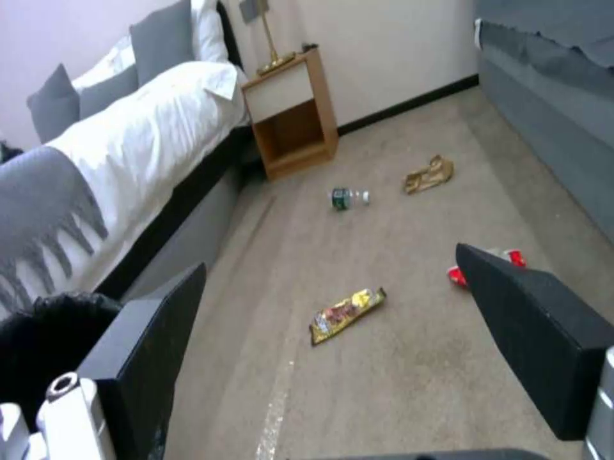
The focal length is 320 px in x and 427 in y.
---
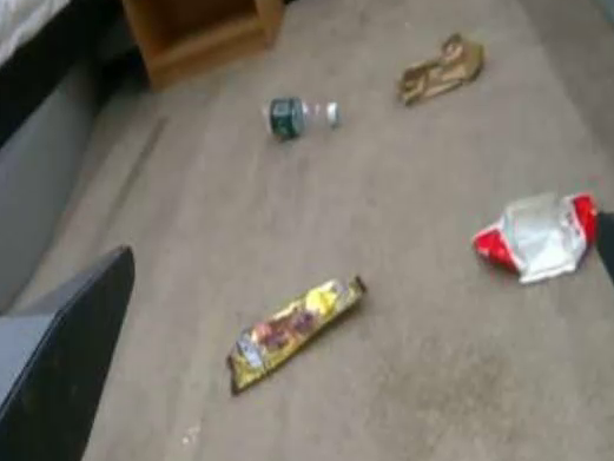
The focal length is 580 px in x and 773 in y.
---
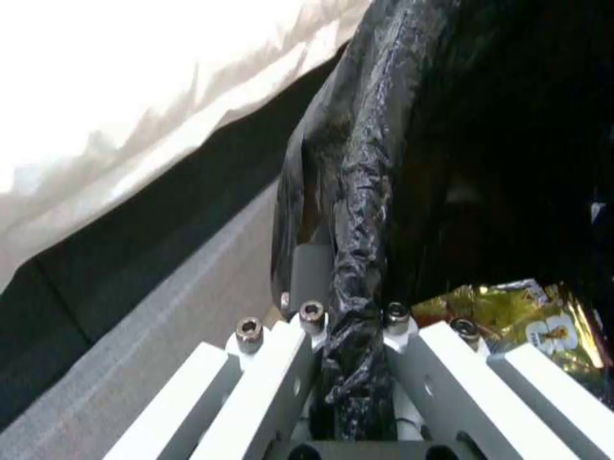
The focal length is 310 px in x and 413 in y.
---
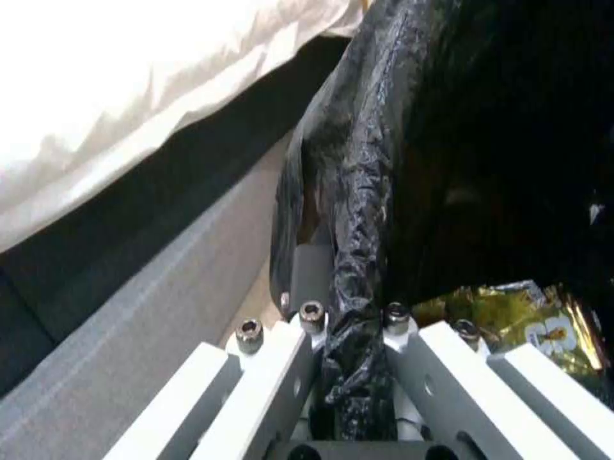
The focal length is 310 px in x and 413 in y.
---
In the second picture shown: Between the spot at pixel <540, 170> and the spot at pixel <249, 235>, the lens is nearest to the spot at pixel <540, 170>.
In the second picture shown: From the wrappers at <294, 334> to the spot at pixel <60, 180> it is 88 centimeters.
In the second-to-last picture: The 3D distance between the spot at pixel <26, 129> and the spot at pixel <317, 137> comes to 23 centimeters.
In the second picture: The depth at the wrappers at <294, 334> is 81 centimeters.
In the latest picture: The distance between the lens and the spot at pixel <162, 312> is 46 centimeters.
